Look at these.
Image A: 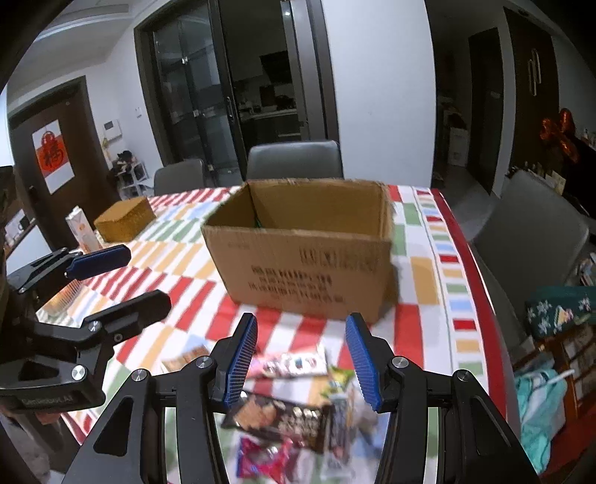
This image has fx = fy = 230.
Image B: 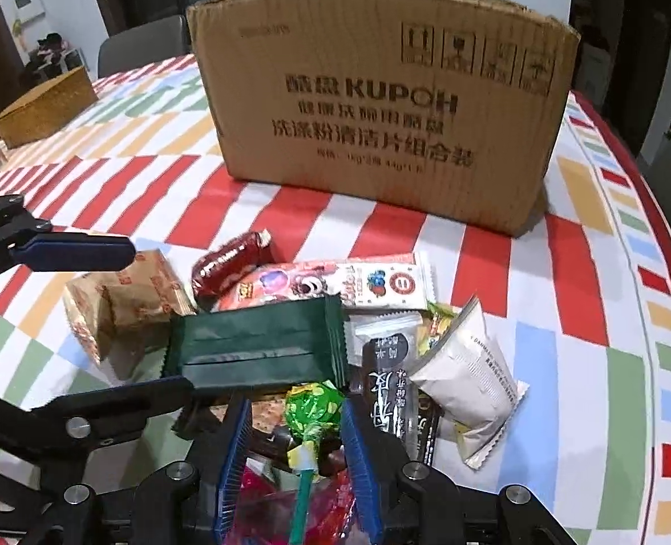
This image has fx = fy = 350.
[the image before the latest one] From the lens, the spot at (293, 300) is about 12.2 inches away.
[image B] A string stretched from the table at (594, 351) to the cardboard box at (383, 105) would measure 7.6 inches.
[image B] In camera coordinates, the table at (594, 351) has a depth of 6.7 inches.
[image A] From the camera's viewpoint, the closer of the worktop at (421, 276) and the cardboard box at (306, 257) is the cardboard box.
